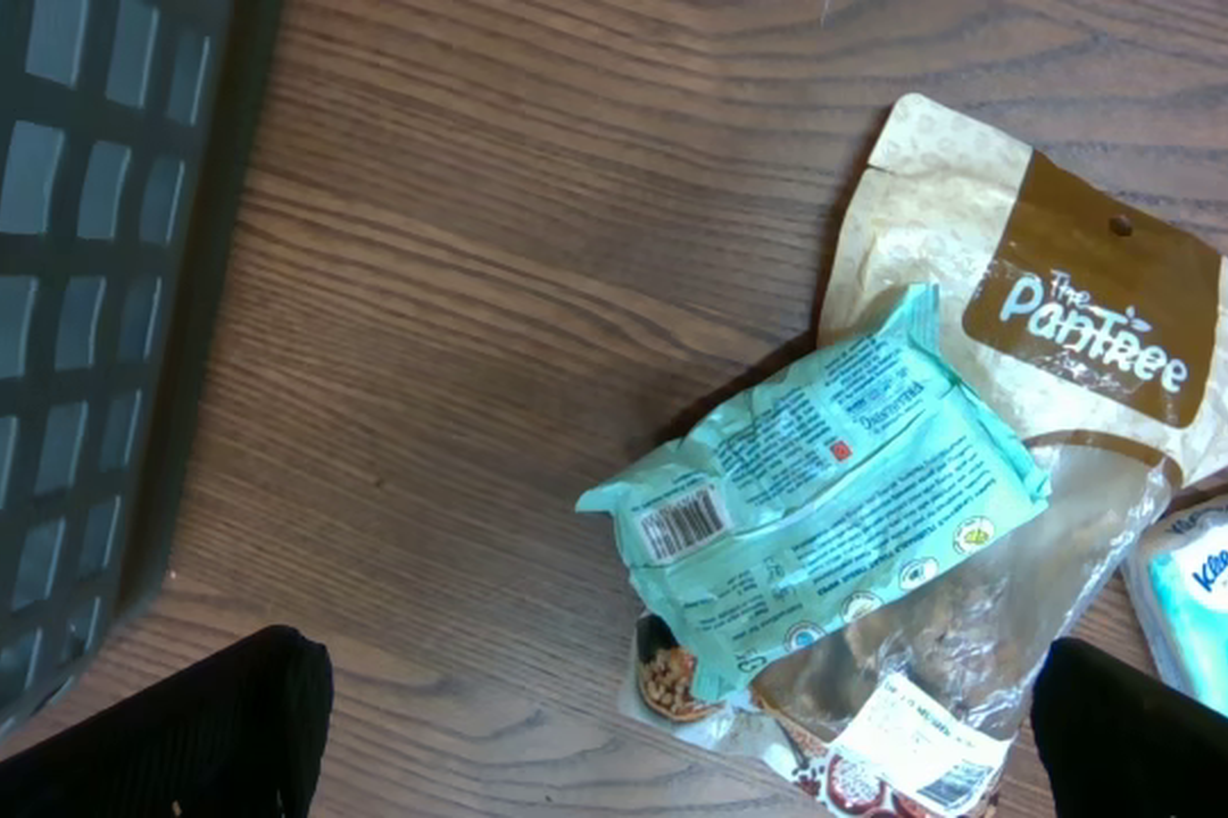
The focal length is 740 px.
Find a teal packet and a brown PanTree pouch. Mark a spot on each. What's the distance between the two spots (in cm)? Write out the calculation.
Teal packet: at (849, 476), depth ≈ 21.5 cm
Brown PanTree pouch: at (1117, 339), depth ≈ 20.6 cm
Offset in the image plane ≈ 8.4 cm
Depth offset = 21.5 - 20.6 = 0.9 cm
Straight-line distance = sqrt(offset in the image plane^2 + depth offset^2) = sqrt(8.4^2 + 0.9^2) = 8.4 cm
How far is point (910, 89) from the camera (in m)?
0.239
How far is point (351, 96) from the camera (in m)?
0.259
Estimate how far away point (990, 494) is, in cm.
20.5
